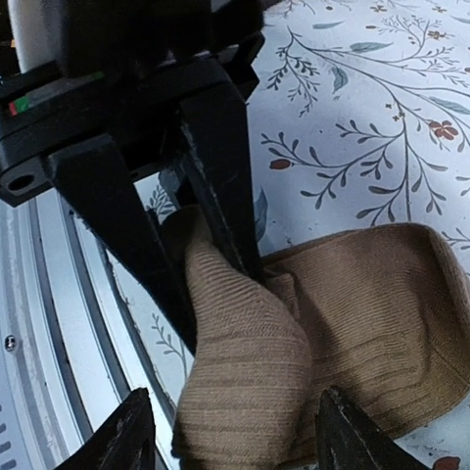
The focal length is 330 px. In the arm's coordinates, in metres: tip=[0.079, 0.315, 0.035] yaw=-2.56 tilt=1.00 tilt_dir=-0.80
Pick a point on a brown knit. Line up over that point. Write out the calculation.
Brown knit: at (379, 298)
Going straight down, the gripper lands at: (236, 403)
Offset right in the image ≈ 0.050 m
Offset up in the image ≈ 0.032 m
Image right, in the arm's axes = (cos(yaw), sin(yaw)) = (cos(-2.56), sin(-2.56)) = (-0.836, -0.549)
Image up, in the arm's axes = (-sin(yaw), cos(yaw)) = (0.549, -0.836)
Move = offset right × image right + offset up × image up = 0.050 × (-0.836, -0.549) + 0.032 × (0.549, -0.836) = (-0.024, -0.054) m
Goal = tip + move = (0.079, 0.315) + (-0.024, -0.054) = (0.055, 0.261) m
Length of the move = √((-0.024)² + (-0.054)²) = 0.059 m
Lined up before moving (within 0.02 m)? 0.059 ≥ 0.02, so no
